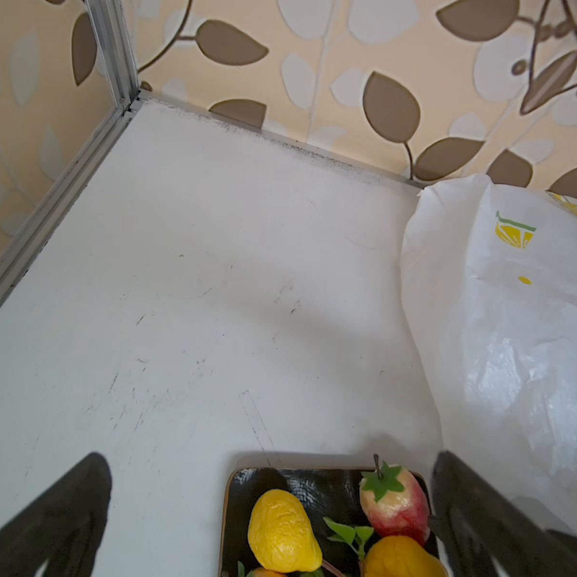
Question: Distance the end effector must still advance to come level with the black tray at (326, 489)? A rough figure will do. Don't use digits.
Answer: fourteen centimetres

Question: To line the hand up with the yellow fake fruit at (281, 539), how far left or right, and how far up or down? A rough figure will do. Don't use digits.
Answer: right one centimetre, then down nineteen centimetres

Question: Can you see if the black tray is left of the fingertips?
Answer: nope

Question: Does the end effector have to travel left to line up with the plastic bag at (573, 331)?
Answer: nope

